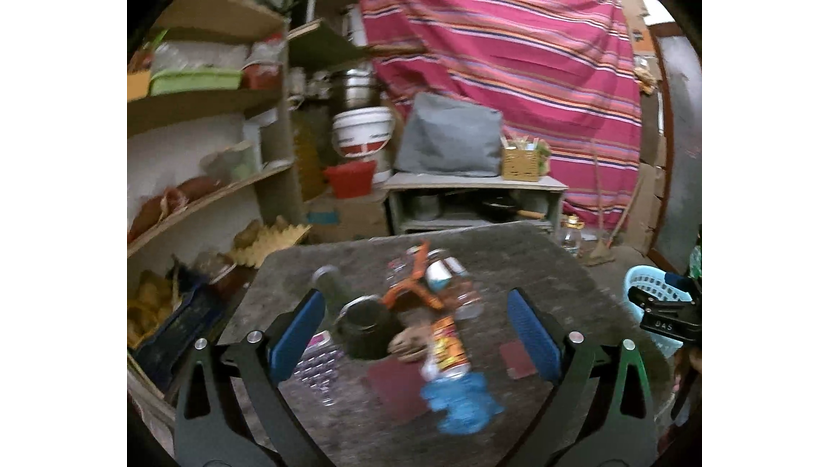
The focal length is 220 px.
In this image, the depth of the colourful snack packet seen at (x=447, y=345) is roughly 9 in.
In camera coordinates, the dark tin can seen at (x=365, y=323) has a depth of 9 in.
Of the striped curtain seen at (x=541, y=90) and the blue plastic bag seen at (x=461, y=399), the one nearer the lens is the blue plastic bag.
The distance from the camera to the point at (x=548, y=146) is 37 in.
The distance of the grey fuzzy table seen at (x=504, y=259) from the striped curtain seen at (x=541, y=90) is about 44 in.
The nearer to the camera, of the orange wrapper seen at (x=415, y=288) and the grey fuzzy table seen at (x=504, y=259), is the orange wrapper.
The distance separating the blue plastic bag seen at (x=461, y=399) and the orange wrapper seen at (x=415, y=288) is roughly 8 in.
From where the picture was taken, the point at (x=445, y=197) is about 42 in away.
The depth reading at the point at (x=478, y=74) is 37 in.
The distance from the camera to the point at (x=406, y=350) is 9 in.
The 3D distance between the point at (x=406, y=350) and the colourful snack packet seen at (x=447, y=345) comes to 2 in.
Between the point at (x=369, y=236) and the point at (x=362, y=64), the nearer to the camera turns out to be the point at (x=369, y=236).
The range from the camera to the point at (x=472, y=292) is 12 in.
